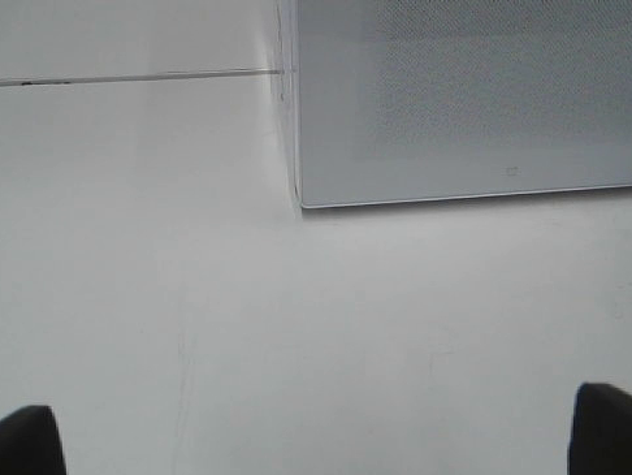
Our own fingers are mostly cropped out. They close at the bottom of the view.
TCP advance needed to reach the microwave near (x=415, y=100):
36 cm
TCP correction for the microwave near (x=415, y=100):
right by 7 cm / up by 3 cm
